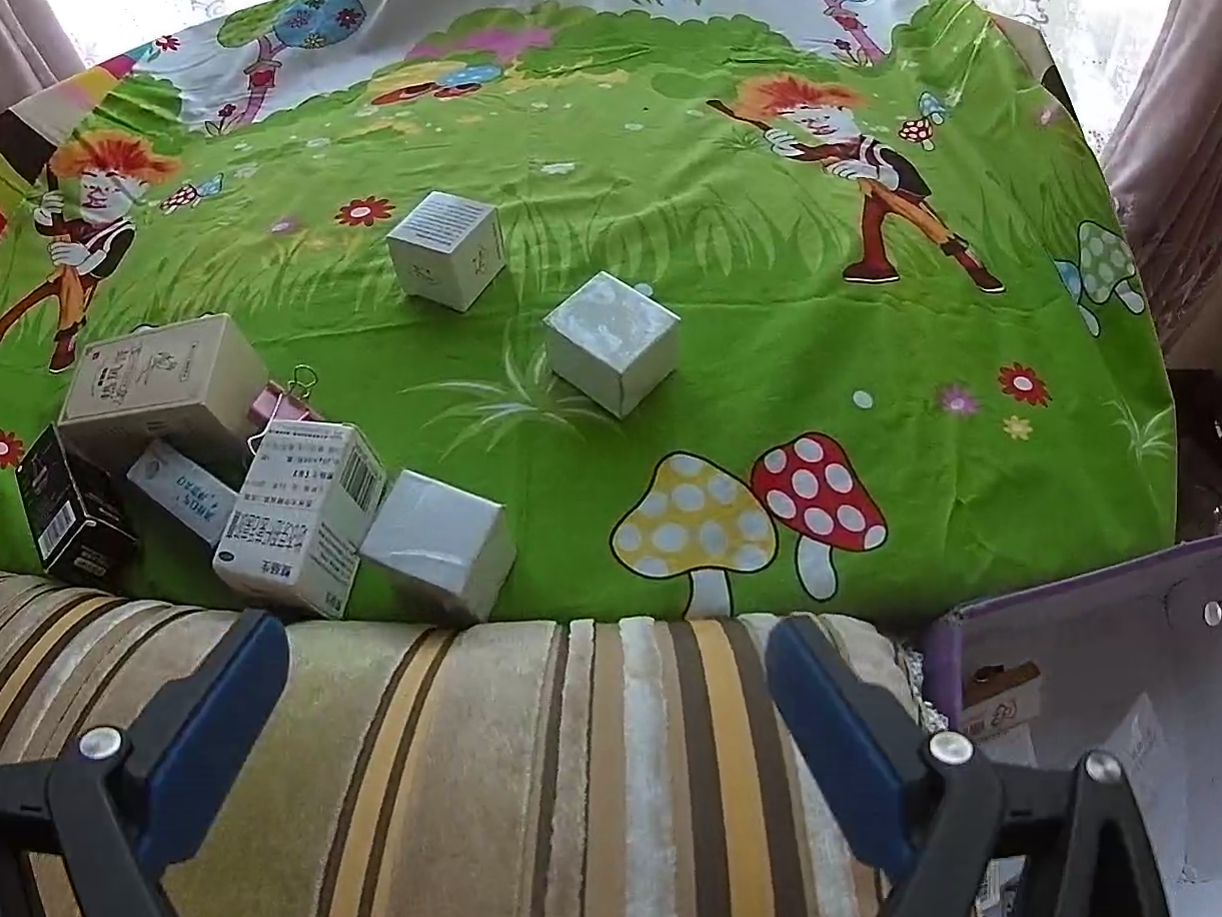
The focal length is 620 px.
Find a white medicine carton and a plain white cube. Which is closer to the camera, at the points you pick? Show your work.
White medicine carton: pixel (310, 492), depth ≈ 21.6 cm
Plain white cube: pixel (611, 338), depth ≈ 24.5 cm
Compare the depths: 21.6 < 24.5
Closer: white medicine carton
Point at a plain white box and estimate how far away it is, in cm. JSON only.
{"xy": [444, 546], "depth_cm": 19.4}
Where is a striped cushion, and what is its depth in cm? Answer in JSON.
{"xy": [527, 867], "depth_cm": 11.1}
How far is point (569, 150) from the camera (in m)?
0.379
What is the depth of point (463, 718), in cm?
15.0
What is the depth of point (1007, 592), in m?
0.198
